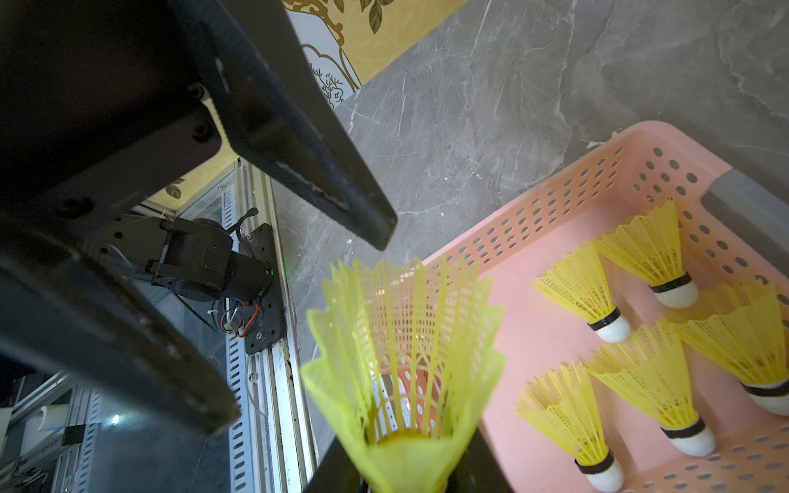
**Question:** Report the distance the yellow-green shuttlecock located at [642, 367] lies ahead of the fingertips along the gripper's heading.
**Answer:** About 8.7 centimetres, forward only.

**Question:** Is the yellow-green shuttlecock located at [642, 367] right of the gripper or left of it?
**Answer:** That's right.

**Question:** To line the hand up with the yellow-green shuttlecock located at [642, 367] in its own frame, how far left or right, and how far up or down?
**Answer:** You'd move 17.6 centimetres to the right and 7.8 centimetres down.

